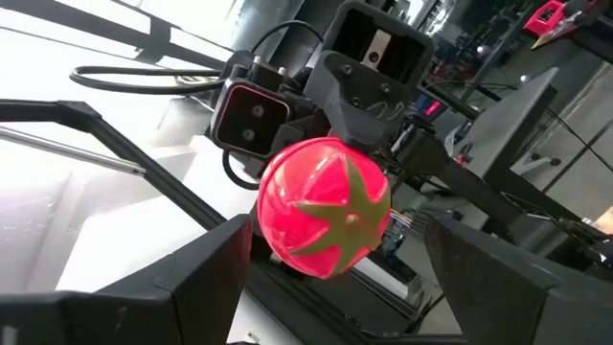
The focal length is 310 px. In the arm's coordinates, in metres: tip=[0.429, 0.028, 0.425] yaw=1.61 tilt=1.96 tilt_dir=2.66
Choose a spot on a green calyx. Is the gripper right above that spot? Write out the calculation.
Green calyx: at (347, 216)
Going straight down, the gripper lands at: (342, 225)
Error right in the picture: about 0.003 m
Error up in the picture: about -0.004 m
Picture right, in the arm's axes = (cos(yaw), sin(yaw)) = (cos(1.61), sin(1.61)) = (-0.039, 0.999)
Picture up, in the arm's axes = (-sin(yaw), cos(yaw)) = (-0.999, -0.039)
Move = error right * picture right + error up * picture up = 0.003 * (-0.039, 0.999) + (-0.004) * (-0.999, -0.039) = (0.004, 0.003) m
New position = tip + move = (0.429, 0.028) + (0.004, 0.003) = (0.433, 0.031) m
Distance to move = sqrt(0.004^2 + 0.003^2) = 0.005 m
Lined up (within 0.02 m)? 0.005 < 0.02, so yes
